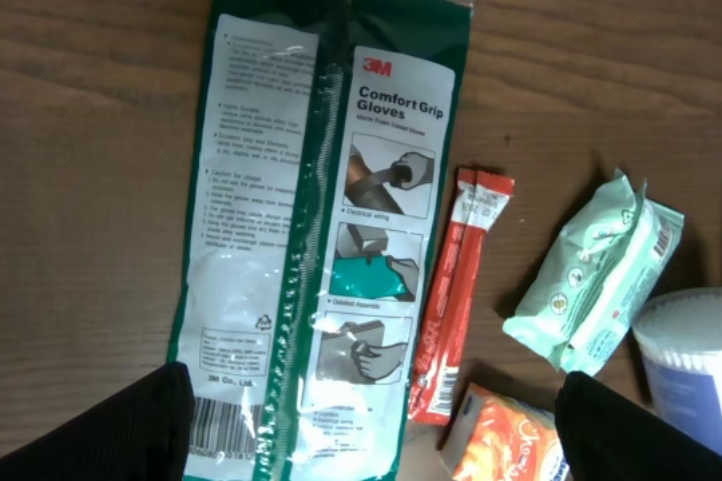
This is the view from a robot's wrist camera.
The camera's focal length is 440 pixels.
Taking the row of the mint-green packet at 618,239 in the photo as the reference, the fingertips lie below it.
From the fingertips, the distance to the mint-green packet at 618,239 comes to 222 mm.
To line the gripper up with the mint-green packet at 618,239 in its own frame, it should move 144 mm to the right and 42 mm down.
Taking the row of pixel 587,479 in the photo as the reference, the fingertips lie above it.
